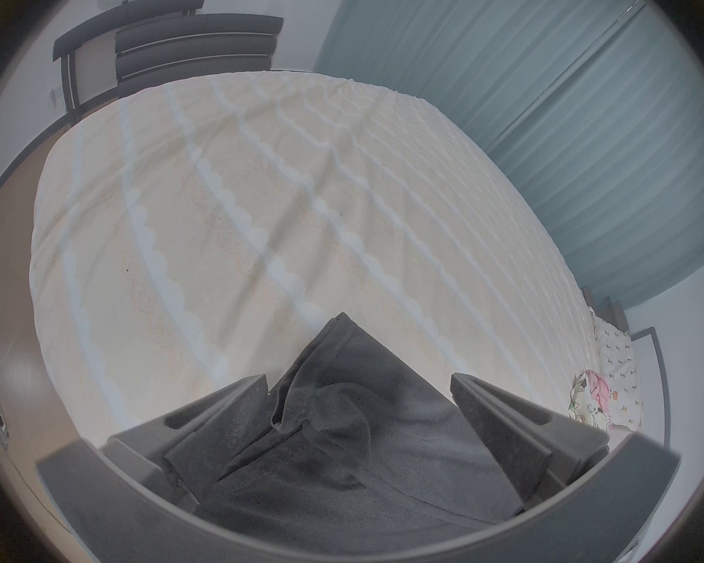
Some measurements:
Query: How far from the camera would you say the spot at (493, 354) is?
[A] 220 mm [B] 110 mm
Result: A
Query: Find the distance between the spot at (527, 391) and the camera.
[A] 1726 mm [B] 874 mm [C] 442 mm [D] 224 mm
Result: D
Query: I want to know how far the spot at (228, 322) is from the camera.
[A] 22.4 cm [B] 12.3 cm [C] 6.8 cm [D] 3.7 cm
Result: B
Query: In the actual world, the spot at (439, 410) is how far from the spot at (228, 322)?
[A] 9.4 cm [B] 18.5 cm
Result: B
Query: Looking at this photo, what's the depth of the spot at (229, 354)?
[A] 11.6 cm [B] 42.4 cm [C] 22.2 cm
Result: A
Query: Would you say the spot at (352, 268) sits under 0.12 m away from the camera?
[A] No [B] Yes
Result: A
